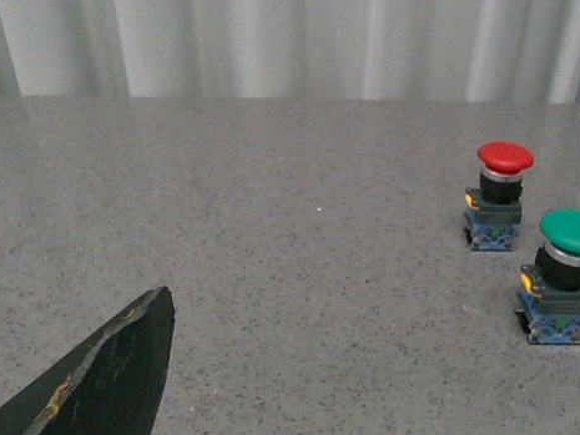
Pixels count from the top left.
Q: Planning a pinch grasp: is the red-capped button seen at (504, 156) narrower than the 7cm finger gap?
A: yes
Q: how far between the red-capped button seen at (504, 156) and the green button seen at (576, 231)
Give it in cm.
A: ~9.3cm
